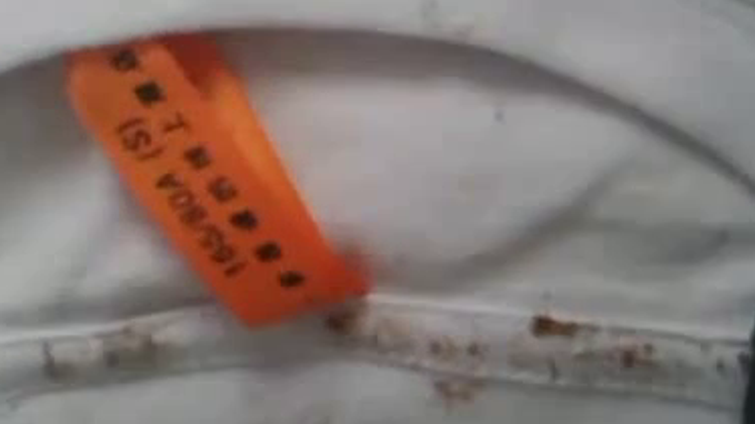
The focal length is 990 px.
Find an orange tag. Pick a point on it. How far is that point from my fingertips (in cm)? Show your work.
Where the fingertips would meet: at (355, 394), depth ≈ 12.0 cm
Orange tag: at (164, 103), depth ≈ 12.1 cm
Forward = object depth − fingertip depth = 12.1 − 12.0 = 0.1 cm
Right of the fingertips ≈ -2.3 cm
Down from the fingertips ≈ -3.5 cm
Distance = √(forward² + right² + down²) = √(0.1² + (-2.3)² + (-3.5)²) = 4.2 cm
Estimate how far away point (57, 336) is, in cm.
14.0
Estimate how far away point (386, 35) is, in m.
0.123
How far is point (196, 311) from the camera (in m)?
0.136
